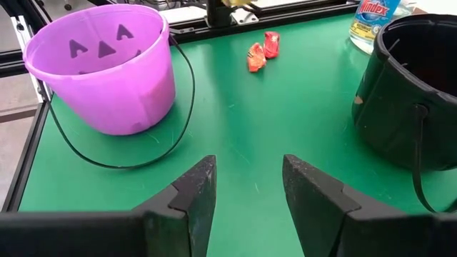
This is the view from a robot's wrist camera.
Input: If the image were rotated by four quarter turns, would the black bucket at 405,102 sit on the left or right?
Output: right
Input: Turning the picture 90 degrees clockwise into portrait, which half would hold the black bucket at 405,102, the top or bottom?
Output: bottom
